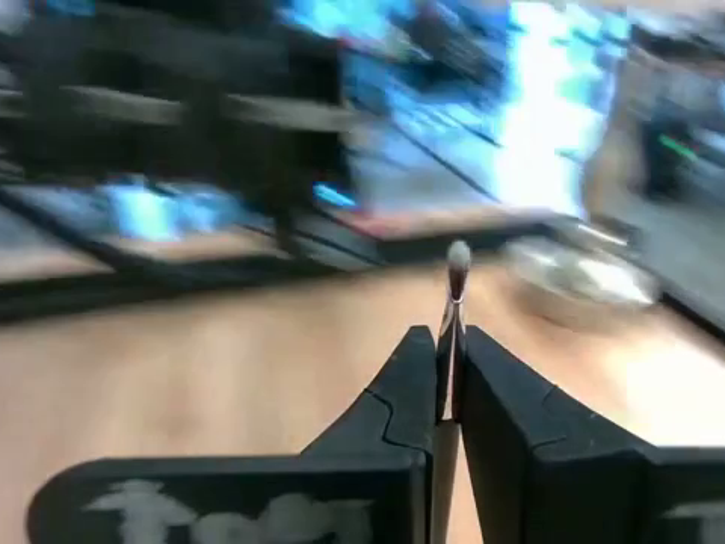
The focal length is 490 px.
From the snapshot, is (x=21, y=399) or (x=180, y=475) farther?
(x=21, y=399)

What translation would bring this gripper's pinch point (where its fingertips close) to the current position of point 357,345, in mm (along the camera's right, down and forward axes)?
(-24, 50, 345)

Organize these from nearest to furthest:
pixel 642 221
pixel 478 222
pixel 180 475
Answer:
1. pixel 180 475
2. pixel 478 222
3. pixel 642 221

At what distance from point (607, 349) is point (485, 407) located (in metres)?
0.410

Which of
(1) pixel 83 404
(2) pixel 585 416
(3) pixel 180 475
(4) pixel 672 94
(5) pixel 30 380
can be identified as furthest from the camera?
(4) pixel 672 94

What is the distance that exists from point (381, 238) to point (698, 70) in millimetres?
3408

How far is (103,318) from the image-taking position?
1.673 ft

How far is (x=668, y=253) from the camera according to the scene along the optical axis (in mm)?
2427

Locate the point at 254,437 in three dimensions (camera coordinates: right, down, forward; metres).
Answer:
(-0.077, 0.119, 0.361)

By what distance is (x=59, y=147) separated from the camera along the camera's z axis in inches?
7.56

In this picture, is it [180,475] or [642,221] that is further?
[642,221]

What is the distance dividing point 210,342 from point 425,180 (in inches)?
124.39

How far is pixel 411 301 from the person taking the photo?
518 mm

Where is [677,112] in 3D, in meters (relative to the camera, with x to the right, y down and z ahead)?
(2.090, -1.059, 3.051)

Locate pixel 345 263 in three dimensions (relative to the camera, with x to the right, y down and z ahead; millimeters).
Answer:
(-19, -10, 570)

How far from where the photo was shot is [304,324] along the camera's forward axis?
19.20 inches

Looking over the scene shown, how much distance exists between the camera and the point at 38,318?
20.02 inches

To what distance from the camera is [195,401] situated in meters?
0.396

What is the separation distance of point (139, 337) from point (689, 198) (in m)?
3.573

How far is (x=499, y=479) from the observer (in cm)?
7.2

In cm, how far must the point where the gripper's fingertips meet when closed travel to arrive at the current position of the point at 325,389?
30.9

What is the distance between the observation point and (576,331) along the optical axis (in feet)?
1.498

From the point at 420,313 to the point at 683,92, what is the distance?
350.6 centimetres

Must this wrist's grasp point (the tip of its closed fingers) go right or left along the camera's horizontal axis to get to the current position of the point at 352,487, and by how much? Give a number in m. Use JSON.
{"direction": "left", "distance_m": 0.021}

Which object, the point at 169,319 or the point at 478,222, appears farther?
the point at 478,222

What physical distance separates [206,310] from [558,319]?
0.355 metres

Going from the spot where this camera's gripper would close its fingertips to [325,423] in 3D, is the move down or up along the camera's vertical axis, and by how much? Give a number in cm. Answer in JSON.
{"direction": "down", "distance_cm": 9.5}
